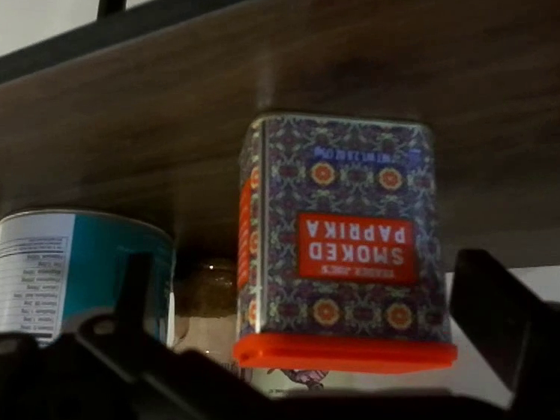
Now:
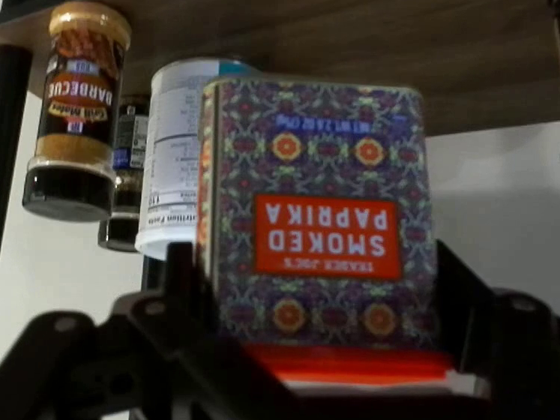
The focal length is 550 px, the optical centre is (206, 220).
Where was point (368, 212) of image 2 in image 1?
moved
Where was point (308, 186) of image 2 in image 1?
moved
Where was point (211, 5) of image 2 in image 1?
[23, 155]
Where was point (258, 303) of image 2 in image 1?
moved
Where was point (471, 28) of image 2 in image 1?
[438, 176]
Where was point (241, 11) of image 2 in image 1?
[73, 161]
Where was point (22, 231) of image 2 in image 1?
out of view
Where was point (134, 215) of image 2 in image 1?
out of view
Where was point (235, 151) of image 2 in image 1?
moved
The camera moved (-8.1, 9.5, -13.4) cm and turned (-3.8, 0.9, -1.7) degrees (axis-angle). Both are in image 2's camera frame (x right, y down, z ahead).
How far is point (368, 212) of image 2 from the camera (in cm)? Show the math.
Same point in image 1: it moved, so can't triangulate
Estimated depth: about 13.6 cm
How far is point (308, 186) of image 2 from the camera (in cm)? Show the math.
Same point in image 1: it moved, so can't triangulate
Estimated depth: about 13.6 cm
